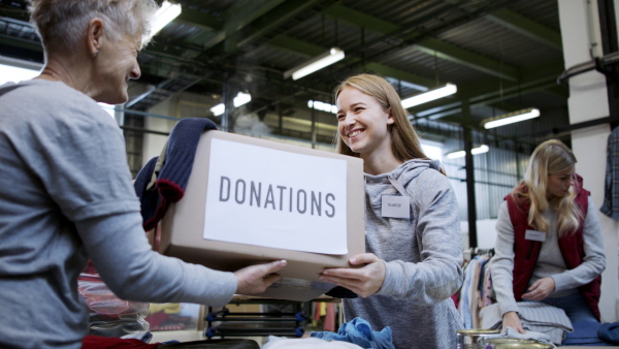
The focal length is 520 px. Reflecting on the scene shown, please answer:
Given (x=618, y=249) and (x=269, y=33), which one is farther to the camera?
(x=269, y=33)

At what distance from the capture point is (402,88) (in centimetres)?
1039

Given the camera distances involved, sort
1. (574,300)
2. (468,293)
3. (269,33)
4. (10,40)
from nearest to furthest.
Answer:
(574,300), (468,293), (10,40), (269,33)

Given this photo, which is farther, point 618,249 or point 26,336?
point 618,249

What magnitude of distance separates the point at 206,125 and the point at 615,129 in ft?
11.7

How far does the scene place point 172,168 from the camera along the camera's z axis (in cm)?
83

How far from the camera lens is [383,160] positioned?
58.2 inches

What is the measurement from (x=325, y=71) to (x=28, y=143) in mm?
8543

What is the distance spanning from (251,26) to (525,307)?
6.11m

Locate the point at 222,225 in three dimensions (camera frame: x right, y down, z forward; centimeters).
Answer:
(-14, 8, 84)

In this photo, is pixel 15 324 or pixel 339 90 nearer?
pixel 15 324

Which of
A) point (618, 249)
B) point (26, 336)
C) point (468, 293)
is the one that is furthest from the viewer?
point (468, 293)

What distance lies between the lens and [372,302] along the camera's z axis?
1313mm

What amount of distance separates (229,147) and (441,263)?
0.51 metres

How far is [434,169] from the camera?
1.37 metres

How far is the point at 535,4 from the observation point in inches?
304

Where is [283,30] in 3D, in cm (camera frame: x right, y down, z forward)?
(-41, -222, 809)

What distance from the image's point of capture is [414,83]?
10.1 m

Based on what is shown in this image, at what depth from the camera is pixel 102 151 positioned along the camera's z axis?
0.73 metres

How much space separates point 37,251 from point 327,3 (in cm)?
698

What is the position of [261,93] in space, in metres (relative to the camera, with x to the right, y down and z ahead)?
(-0.77, -1.30, 8.45)

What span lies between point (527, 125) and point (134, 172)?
356 inches

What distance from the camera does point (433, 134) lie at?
12.2m
